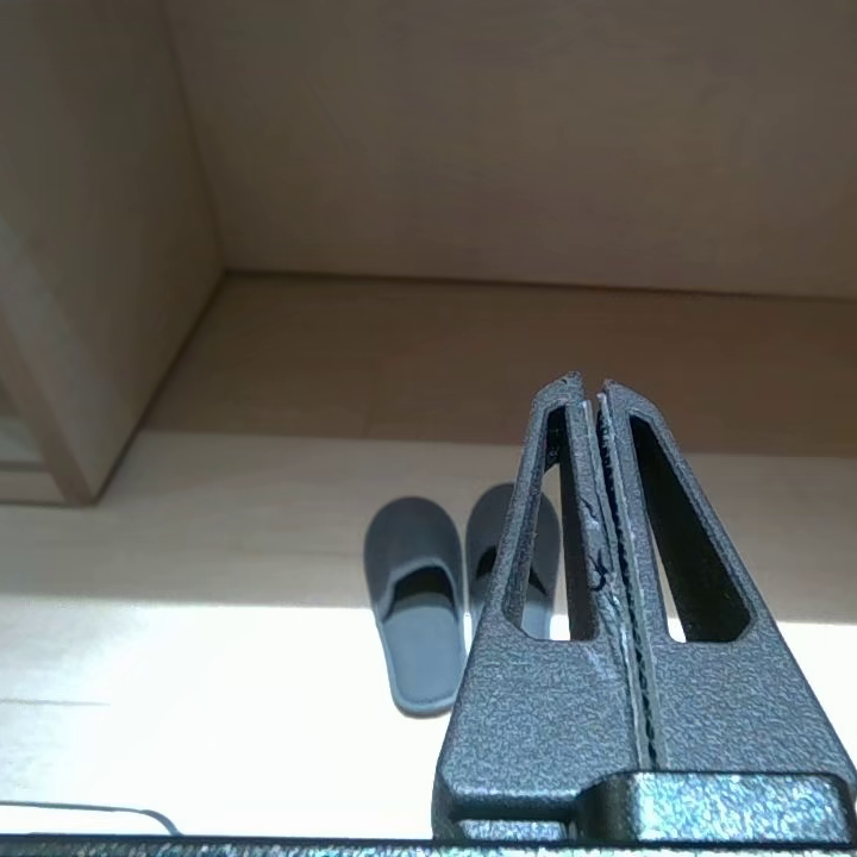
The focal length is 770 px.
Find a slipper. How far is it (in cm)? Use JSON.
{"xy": [416, 581], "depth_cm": 84.0}
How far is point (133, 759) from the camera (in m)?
0.714
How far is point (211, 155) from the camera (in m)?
1.173
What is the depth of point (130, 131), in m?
0.963
